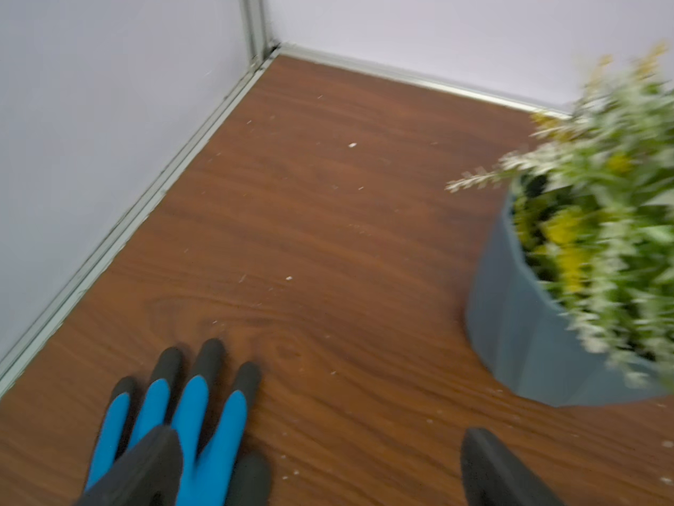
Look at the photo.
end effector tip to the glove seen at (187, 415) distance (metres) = 0.177
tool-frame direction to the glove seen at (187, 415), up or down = down
